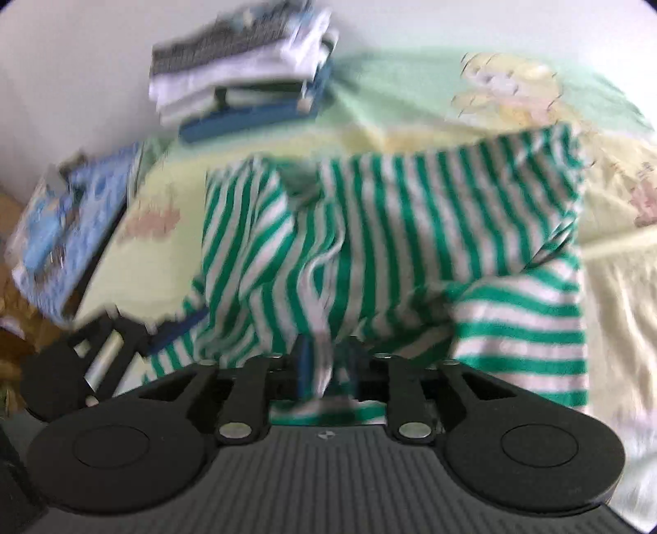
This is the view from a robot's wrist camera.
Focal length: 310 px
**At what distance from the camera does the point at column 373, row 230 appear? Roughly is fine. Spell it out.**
Twenty-one centimetres.

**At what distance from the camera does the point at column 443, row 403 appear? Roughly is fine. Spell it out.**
Seven centimetres.

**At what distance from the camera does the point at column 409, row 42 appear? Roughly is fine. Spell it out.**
Thirty-nine centimetres.

